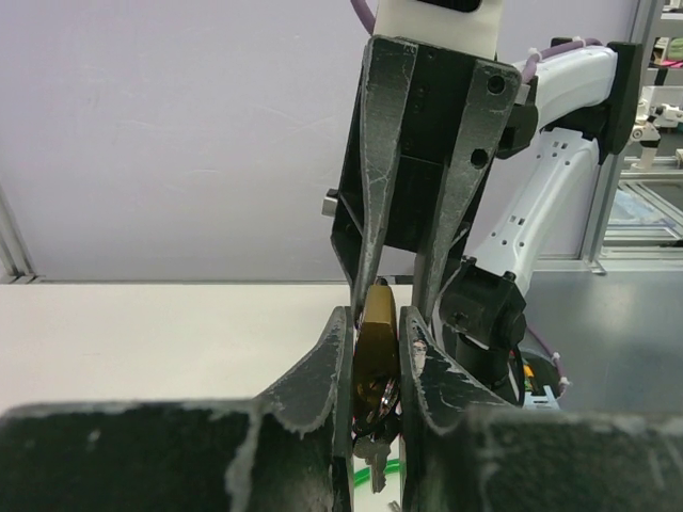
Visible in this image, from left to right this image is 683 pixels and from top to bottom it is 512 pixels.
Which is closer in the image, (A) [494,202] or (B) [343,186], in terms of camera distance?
(B) [343,186]

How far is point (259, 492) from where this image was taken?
0.134ft

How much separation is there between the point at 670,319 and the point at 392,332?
2.280ft

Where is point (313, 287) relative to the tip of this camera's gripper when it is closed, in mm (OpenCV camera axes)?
(-56, 31, 602)

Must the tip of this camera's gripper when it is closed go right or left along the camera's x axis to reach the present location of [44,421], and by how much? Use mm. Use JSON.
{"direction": "left", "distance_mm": 35}

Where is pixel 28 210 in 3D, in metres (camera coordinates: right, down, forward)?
(-0.528, -0.077, 0.832)

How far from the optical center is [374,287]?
135mm

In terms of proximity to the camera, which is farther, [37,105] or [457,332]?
[37,105]

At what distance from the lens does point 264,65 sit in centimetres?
69.1

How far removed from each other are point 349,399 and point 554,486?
62 millimetres

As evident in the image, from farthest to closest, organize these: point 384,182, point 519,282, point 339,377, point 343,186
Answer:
point 519,282 → point 343,186 → point 384,182 → point 339,377

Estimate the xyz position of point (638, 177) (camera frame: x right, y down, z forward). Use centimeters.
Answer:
(76.9, -20.4, 112.0)

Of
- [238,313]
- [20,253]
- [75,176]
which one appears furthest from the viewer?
[20,253]

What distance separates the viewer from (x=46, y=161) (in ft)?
2.584

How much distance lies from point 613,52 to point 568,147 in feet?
0.332

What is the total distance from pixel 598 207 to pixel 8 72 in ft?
3.083

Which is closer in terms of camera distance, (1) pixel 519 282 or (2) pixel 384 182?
(2) pixel 384 182

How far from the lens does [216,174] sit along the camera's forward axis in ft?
2.545

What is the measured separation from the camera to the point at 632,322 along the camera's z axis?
62.6 centimetres

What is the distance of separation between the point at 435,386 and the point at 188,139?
74.8cm

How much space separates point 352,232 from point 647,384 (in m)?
0.494

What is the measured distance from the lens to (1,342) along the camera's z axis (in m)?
0.667

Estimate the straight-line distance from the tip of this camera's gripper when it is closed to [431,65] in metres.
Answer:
0.117

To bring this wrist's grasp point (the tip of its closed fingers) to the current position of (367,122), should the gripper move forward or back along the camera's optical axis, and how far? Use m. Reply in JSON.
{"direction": "forward", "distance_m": 0.048}

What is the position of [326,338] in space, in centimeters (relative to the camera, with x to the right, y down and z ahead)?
(-0.3, 2.0, 11.3)

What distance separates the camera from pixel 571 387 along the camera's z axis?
1.724 ft

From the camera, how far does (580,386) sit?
0.526 m
